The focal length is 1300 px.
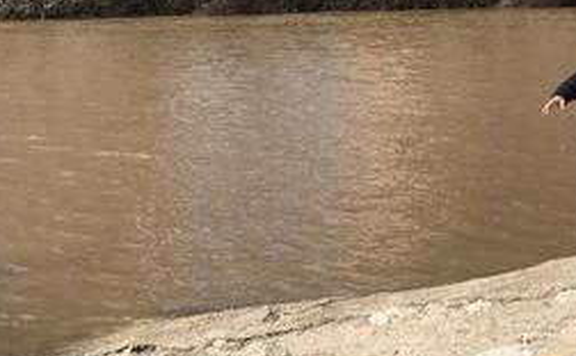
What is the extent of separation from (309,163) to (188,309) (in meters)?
7.39

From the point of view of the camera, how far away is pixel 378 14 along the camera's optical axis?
2254 inches

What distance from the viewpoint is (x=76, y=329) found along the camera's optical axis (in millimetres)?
10035

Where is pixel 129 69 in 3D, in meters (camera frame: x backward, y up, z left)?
(-33.91, 2.81, 4.08)

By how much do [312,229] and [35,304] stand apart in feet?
11.1

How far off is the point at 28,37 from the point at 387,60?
17530mm

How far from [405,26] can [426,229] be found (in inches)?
1463

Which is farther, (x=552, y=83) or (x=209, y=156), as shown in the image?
(x=552, y=83)

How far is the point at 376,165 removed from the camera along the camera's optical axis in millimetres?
17205

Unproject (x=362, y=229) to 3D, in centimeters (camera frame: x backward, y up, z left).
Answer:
(-1313, -52, -75)

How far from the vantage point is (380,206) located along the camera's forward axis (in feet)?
46.9

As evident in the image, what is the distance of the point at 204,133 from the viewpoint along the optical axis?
21.2 metres

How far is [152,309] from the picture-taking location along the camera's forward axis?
1056 cm

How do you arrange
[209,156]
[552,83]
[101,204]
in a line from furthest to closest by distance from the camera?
[552,83], [209,156], [101,204]

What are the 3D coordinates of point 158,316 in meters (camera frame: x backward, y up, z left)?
(-10.33, -1.06, 0.99)

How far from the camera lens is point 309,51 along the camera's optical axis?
39121 millimetres

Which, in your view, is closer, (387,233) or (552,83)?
(387,233)

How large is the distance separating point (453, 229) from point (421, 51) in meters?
25.1

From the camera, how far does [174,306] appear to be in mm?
10577

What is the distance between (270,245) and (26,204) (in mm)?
3914

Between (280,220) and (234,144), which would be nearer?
(280,220)

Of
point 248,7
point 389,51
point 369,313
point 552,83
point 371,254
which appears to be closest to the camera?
point 369,313

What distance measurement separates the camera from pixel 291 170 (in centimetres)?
1716
